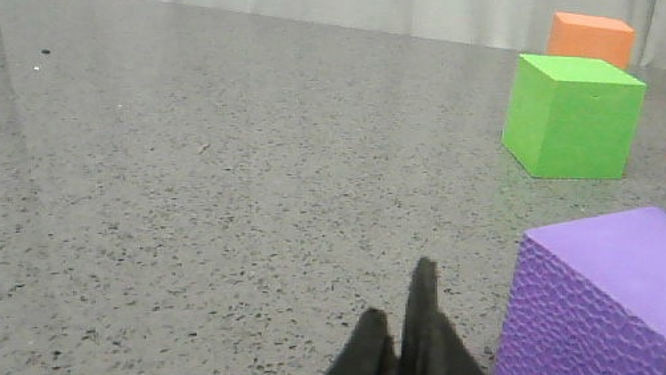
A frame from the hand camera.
Which one is less deep in the scene, the green cube at [572, 116] or the purple cube at [642, 339]?
Answer:
The purple cube.
check: width of the green cube at [572, 116] < 20 cm?
Answer:
Yes.
